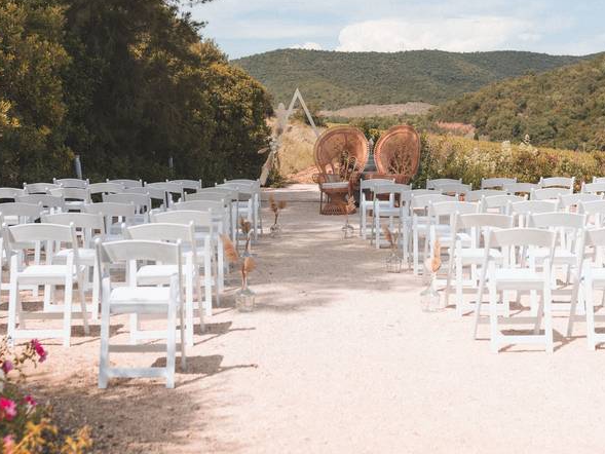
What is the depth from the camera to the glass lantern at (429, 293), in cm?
717.8
